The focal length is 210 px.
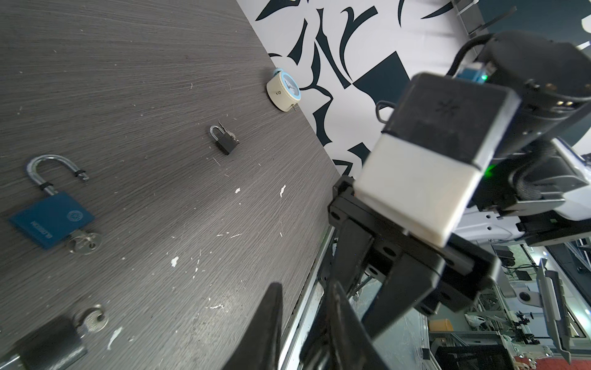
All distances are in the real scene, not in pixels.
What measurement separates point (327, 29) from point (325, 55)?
0.201 ft

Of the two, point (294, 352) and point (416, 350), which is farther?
point (416, 350)

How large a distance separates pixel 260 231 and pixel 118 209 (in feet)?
0.640

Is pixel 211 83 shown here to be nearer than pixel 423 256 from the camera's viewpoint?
No

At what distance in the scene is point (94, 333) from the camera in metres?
0.186

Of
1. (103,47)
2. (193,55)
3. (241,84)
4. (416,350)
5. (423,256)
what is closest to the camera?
(423,256)

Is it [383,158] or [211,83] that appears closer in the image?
[383,158]

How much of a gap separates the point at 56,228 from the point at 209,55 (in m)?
0.372

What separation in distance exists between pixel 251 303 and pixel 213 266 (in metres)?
0.080

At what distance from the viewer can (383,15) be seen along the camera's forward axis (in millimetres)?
536

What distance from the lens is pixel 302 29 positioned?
0.620 m

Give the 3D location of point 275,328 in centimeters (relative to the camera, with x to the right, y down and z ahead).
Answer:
(-0.9, 4.6, 6.8)

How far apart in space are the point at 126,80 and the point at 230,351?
0.364 metres

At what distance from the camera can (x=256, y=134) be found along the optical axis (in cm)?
45.0

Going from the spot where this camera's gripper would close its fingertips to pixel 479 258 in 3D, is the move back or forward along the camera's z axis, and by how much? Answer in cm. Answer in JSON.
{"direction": "forward", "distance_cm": 1.7}

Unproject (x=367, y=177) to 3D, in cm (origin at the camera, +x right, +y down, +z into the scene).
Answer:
(2.1, 0.0, 6.8)

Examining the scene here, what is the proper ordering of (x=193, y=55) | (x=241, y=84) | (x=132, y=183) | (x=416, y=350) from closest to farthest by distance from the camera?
(x=132, y=183), (x=193, y=55), (x=241, y=84), (x=416, y=350)

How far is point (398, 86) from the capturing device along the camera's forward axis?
58.7 cm

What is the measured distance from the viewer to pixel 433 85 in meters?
0.067

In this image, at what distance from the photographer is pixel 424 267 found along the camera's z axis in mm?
110

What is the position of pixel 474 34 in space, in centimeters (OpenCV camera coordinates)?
(37.7, -29.1, 45.3)

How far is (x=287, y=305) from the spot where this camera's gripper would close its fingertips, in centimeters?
29.9

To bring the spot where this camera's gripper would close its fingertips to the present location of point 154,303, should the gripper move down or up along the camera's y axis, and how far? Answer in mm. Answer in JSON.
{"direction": "down", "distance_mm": 77}

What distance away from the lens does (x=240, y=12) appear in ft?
1.931

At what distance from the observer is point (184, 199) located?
28.6cm

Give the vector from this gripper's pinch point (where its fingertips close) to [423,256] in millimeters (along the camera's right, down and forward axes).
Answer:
(66, -10, 18)
